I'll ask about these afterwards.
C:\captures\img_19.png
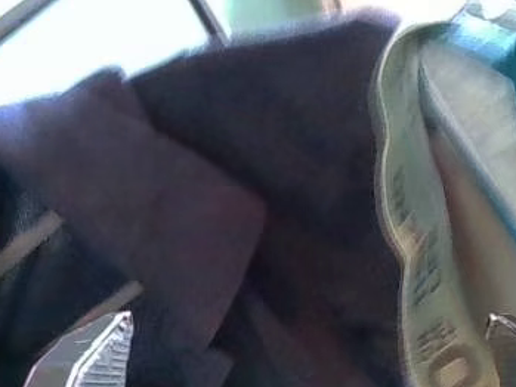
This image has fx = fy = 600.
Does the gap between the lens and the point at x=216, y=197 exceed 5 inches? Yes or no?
yes
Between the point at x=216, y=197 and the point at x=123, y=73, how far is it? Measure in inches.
2.7
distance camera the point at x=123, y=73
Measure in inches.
10.6
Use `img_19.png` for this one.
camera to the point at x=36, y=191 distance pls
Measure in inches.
9.5
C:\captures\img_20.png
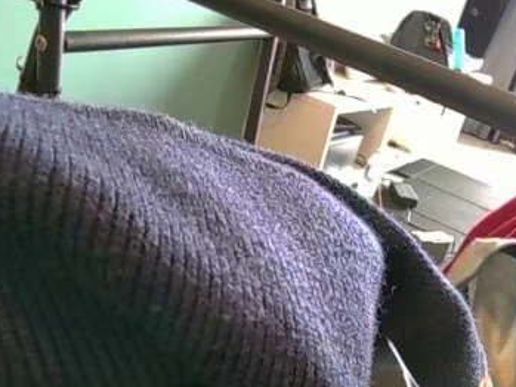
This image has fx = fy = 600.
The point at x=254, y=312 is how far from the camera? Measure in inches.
2.4
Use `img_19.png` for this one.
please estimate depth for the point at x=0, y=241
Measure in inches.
10.5
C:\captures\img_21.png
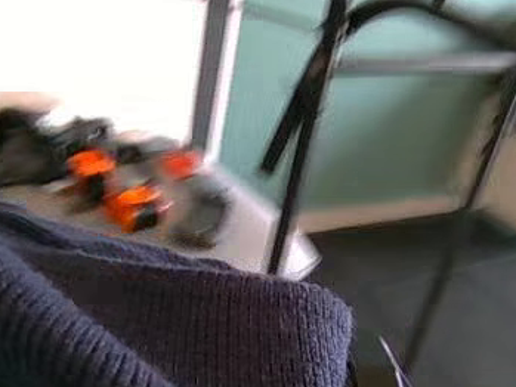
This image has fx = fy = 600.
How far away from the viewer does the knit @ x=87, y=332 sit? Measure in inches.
2.5
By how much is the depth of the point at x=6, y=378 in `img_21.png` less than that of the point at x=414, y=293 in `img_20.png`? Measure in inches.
1.6
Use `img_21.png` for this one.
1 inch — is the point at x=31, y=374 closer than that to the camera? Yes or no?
no
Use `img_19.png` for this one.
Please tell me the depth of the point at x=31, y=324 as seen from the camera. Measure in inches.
10.7
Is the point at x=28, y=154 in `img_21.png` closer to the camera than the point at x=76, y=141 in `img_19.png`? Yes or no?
no
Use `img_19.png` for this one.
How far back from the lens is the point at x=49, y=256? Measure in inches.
10.5
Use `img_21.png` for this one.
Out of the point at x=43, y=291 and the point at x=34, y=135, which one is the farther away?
point at x=34, y=135
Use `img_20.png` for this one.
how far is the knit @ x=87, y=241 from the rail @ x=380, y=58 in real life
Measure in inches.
14.3
